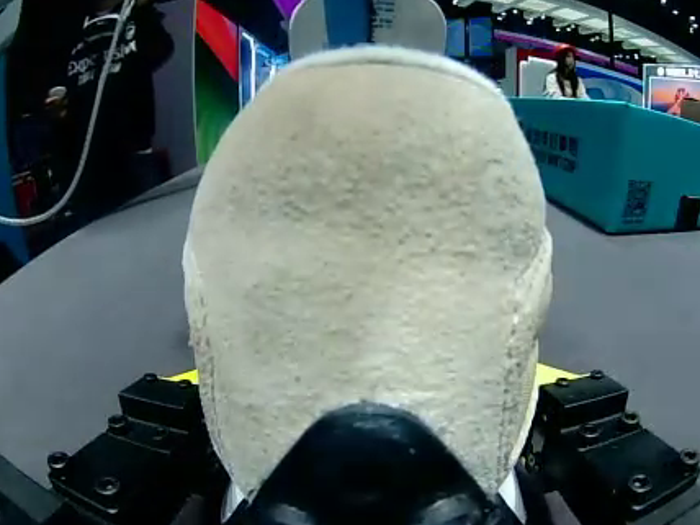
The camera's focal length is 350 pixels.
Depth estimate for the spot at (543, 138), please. 40.5 cm
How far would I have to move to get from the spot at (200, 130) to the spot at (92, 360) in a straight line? 492.1 cm
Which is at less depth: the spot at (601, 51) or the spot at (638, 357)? the spot at (638, 357)
